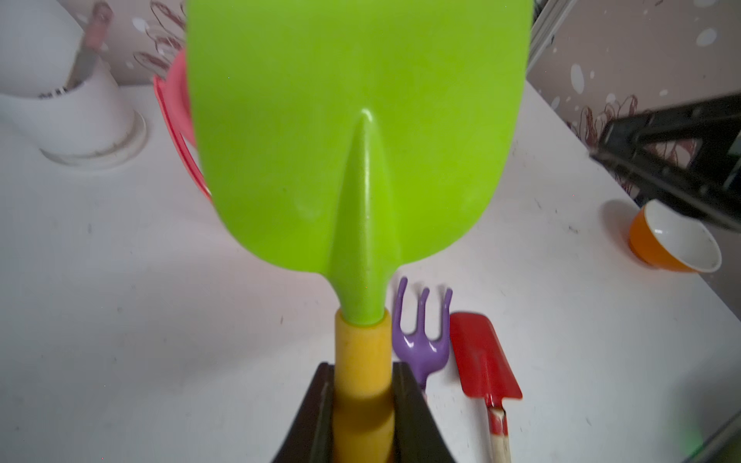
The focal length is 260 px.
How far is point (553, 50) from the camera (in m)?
0.664
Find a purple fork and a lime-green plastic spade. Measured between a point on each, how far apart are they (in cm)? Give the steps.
Purple fork: at (425, 354), depth ~ 30.4 cm
Lime-green plastic spade: at (356, 102), depth ~ 5.1 cm
Offset across the image ~ 17.8 cm
Depth offset = 30.4 - 5.1 = 25.3 cm
Total distance = sqrt(offset across the image**2 + depth offset**2) = sqrt(17.8**2 + 25.3**2) = 30.9 cm
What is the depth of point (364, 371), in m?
0.070
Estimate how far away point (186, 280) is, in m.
0.304
